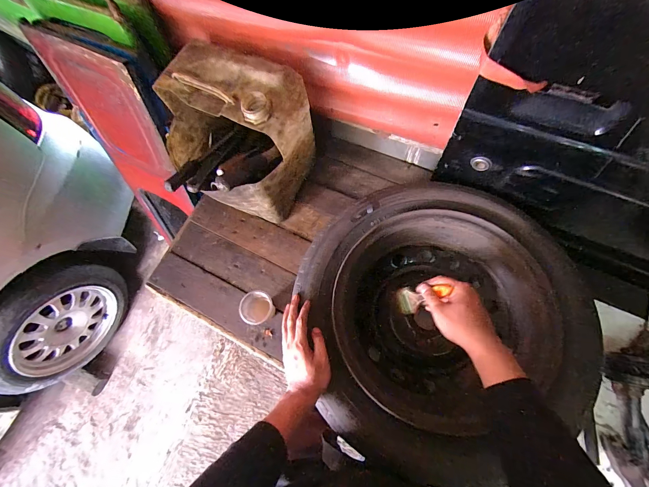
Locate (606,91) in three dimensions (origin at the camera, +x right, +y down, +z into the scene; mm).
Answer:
(364, -197, 382)

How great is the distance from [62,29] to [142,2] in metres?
0.24

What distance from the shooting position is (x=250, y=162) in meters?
0.65

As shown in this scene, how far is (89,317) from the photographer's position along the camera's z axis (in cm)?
132.7

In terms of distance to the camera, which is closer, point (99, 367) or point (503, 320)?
point (503, 320)

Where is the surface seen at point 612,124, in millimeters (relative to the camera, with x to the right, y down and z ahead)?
(389, -161, 400)

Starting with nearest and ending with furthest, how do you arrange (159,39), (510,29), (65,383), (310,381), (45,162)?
(510,29)
(310,381)
(159,39)
(45,162)
(65,383)

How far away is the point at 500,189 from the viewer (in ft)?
1.91

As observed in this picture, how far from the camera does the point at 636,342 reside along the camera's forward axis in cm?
61.2

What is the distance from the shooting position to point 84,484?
1282 millimetres

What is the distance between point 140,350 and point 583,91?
1.77m

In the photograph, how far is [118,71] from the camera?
0.60 m

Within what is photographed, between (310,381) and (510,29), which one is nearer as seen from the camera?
(510,29)

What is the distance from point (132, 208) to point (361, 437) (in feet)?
4.63

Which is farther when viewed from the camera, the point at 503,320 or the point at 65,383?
the point at 65,383

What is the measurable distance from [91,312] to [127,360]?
284mm

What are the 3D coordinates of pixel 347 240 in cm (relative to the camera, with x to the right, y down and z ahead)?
(4.6, -0.6, 58.9)

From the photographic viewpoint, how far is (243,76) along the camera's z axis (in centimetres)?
58.6

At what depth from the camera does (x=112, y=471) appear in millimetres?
1293

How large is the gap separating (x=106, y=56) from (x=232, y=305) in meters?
0.58

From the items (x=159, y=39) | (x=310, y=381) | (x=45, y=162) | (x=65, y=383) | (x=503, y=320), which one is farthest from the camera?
(x=65, y=383)

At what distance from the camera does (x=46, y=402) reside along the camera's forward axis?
52.67 inches

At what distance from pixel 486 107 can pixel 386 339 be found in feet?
1.50
